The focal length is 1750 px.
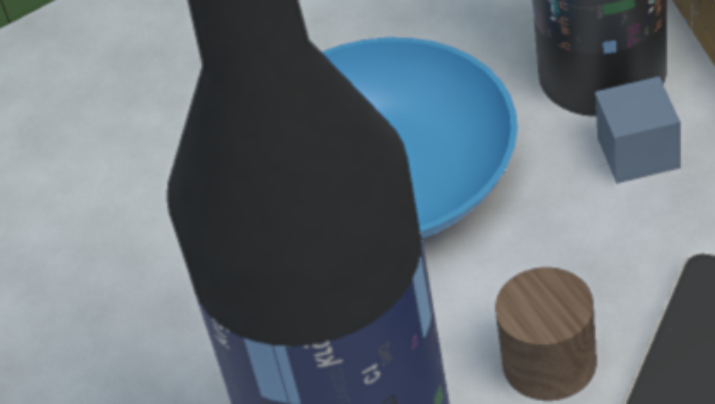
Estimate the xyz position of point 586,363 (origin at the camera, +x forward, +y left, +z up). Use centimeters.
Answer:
(69.0, -9.0, -6.4)

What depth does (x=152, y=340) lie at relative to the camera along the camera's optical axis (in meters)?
0.747

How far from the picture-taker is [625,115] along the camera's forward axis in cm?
75.6

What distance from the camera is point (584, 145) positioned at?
0.788 meters

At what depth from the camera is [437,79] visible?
0.806 metres

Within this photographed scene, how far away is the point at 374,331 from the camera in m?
0.548

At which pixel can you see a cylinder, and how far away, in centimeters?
(546, 333), 67.3 centimeters

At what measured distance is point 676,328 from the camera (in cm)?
70.3

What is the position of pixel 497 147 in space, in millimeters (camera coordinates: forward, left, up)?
(772, -62, 24)

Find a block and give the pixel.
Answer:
(639,130)

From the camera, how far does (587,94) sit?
0.789 meters

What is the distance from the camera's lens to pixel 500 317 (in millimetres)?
681
